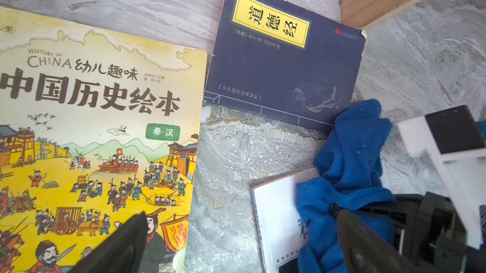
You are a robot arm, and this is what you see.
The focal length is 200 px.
Can you estimate how far the cloth at (347,184) is from the cover at (282,228)? Tell me briefly.
I get 8.4 centimeters.
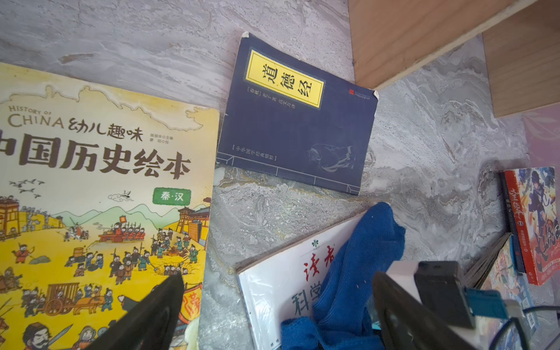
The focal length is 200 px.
Can you estimate how far the cover at (281,282) is from the cloth at (341,330)? Tell me briefly.
I get 7.5 centimeters.
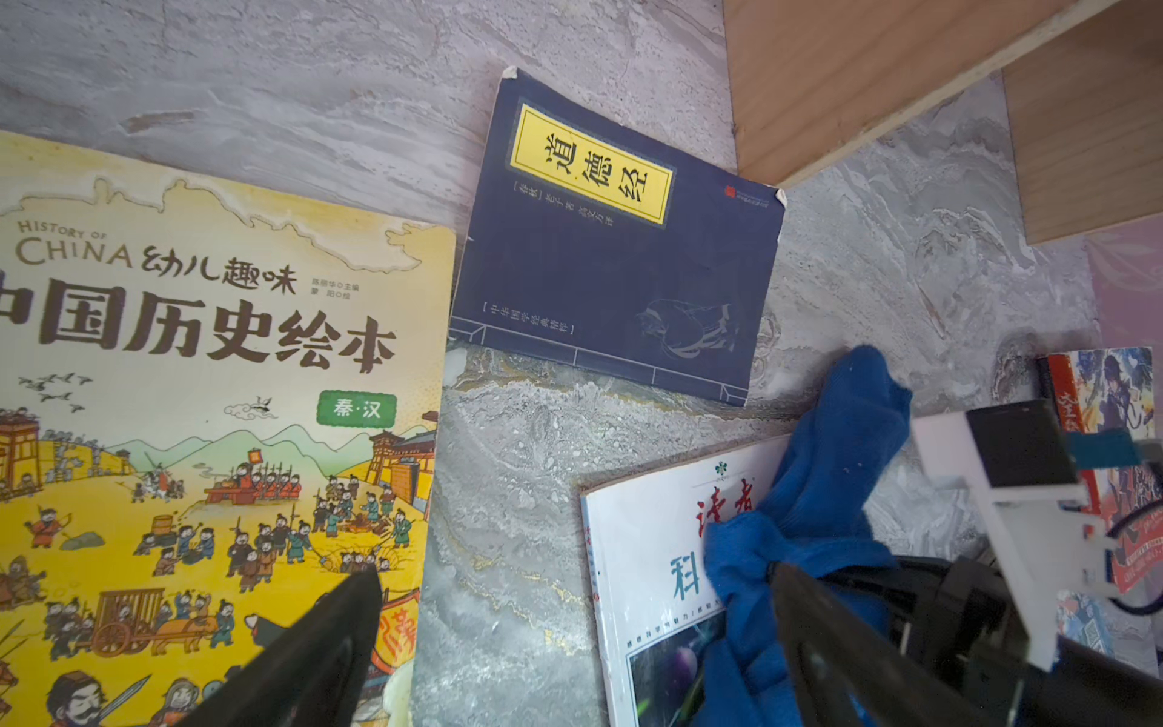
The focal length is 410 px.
Can you estimate how far the cover at (660,609) is from the cloth at (805,528)? Tell me briefly.
I get 9.5 centimeters.
